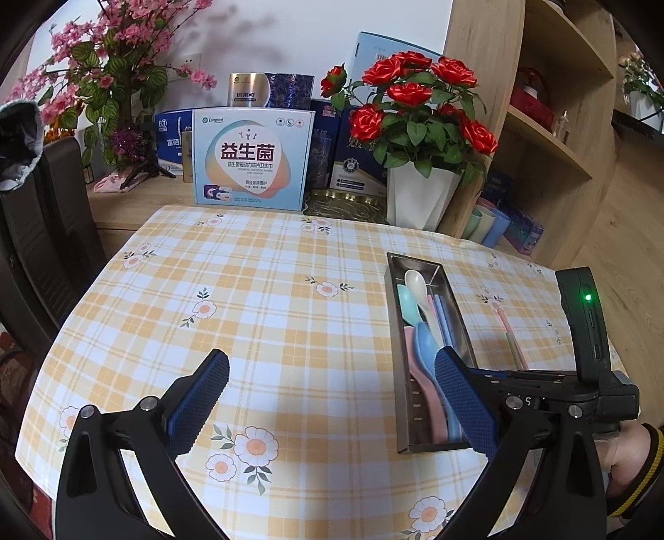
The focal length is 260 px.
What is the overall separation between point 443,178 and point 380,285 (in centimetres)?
25.9

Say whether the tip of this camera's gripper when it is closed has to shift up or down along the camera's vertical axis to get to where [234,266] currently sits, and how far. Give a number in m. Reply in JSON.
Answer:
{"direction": "up", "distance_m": 0.050}

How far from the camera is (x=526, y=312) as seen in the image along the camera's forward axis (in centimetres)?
39.7

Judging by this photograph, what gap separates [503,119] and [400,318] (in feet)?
1.485

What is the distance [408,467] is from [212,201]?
0.631 meters

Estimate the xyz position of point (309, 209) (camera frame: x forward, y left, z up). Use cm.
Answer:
(59.0, 4.9, 15.7)

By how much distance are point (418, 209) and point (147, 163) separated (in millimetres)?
828

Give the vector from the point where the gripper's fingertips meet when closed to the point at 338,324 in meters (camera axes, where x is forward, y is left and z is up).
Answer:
(0.180, -0.010, -0.024)

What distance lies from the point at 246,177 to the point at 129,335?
16.51 inches

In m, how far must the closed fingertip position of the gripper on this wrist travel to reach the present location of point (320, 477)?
0.142

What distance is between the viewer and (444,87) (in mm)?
299

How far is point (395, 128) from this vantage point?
1.259 ft

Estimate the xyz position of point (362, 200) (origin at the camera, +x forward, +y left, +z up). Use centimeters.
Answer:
(69.6, -9.1, 21.4)

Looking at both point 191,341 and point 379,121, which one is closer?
point 191,341

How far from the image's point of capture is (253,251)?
0.395 metres

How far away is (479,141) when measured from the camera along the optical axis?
12.99 inches

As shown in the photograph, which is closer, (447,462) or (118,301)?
(447,462)

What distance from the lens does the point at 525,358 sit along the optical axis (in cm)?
30.2

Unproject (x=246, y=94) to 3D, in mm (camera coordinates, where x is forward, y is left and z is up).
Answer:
(487, 206, 445)

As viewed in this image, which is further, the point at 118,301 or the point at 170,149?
the point at 170,149

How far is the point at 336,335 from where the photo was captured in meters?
0.296

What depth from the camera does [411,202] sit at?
1.661ft

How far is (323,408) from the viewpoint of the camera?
0.222 metres

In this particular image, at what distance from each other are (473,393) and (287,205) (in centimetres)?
56.5

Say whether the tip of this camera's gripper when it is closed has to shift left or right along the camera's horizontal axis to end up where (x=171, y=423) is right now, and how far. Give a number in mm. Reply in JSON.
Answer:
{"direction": "left", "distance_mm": 49}

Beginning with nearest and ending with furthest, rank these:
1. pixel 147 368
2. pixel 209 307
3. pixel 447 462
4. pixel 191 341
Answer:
pixel 447 462 → pixel 147 368 → pixel 191 341 → pixel 209 307

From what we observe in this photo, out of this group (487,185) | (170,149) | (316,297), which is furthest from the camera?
(487,185)
